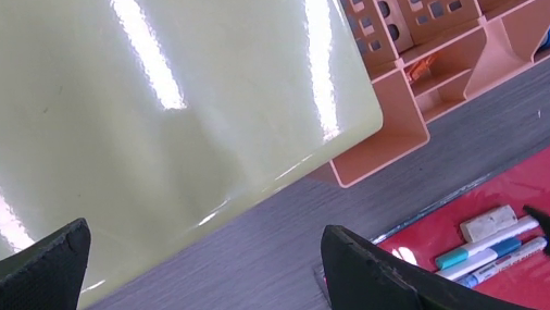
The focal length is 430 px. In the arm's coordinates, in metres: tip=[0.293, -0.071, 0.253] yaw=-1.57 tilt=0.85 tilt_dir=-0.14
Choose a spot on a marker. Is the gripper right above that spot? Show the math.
Marker: at (453, 257)
Where the gripper would land: (192, 209)
Error right in the picture ≈ 0.278 m
Error up in the picture ≈ -0.073 m
Picture right, in the arm's axes = (cos(yaw), sin(yaw)) = (cos(-1.57), sin(-1.57)) = (0.001, -1.000)
Picture up, in the arm's axes = (-sin(yaw), cos(yaw)) = (1.000, 0.001)
Move = error right × picture right + error up × picture up = 0.278 × (0.001, -1.000) + (-0.073) × (1.000, 0.001) = (-0.073, -0.278) m
Goal = tip + move = (0.293, -0.071) + (-0.073, -0.278) = (0.220, -0.349) m
Distance to move = √((-0.073)² + (-0.278)²) = 0.287 m
Lined up (within 0.02 m)? 0.287 ≥ 0.02, so no
